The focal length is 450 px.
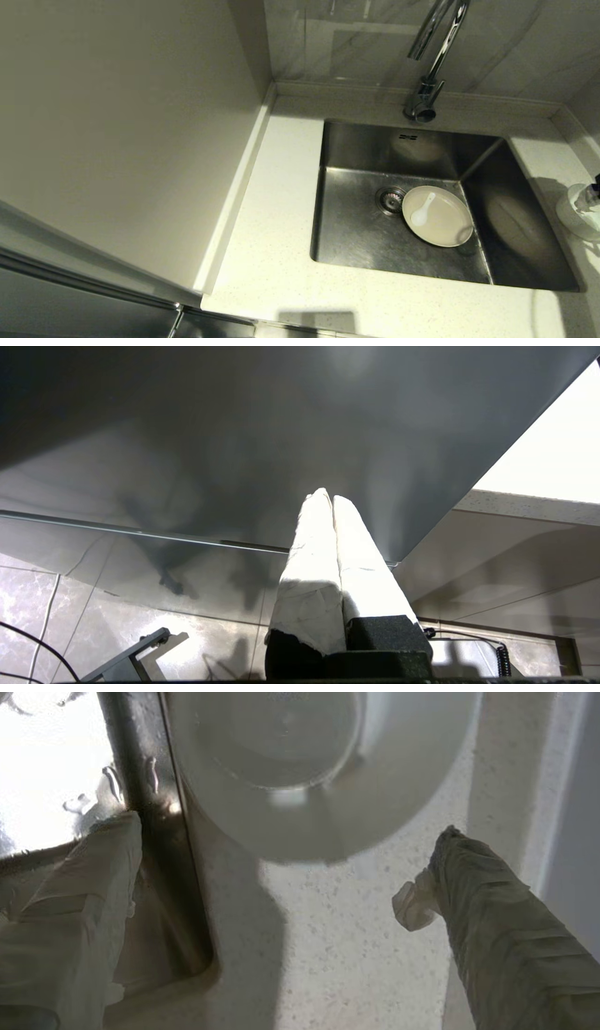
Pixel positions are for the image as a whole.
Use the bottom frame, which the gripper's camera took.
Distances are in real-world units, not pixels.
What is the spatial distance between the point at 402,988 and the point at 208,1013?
0.453 feet

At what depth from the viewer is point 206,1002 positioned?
0.254m

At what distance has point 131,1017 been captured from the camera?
0.791ft

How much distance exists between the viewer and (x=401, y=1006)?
326mm

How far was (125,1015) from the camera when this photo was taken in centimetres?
24.1

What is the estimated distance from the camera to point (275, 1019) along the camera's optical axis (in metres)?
0.281

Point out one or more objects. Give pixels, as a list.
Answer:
- bowl (319, 731)

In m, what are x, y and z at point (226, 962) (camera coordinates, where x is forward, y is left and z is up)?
(0.249, 0.042, -0.057)

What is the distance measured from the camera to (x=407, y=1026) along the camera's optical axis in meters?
0.340

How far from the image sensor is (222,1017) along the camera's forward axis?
0.263 metres

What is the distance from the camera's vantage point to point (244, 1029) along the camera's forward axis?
0.898 ft

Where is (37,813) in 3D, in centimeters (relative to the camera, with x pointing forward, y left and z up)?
(34.5, 21.6, 3.9)
